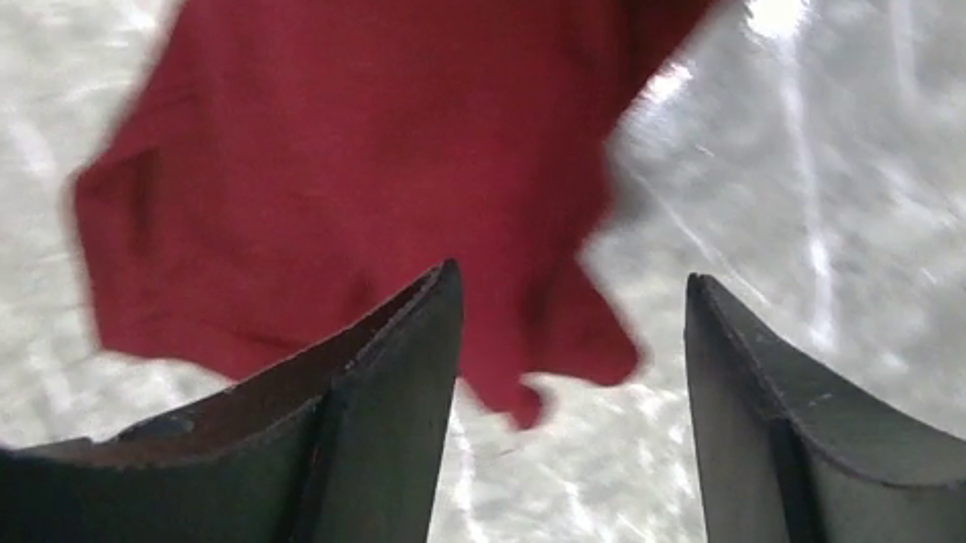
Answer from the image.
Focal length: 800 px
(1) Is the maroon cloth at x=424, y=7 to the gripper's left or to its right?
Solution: left
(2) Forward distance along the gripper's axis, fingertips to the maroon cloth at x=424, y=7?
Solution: 0.081m
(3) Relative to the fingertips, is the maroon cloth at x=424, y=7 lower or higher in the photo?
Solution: higher
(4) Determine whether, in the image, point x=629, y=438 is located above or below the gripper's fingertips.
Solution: below
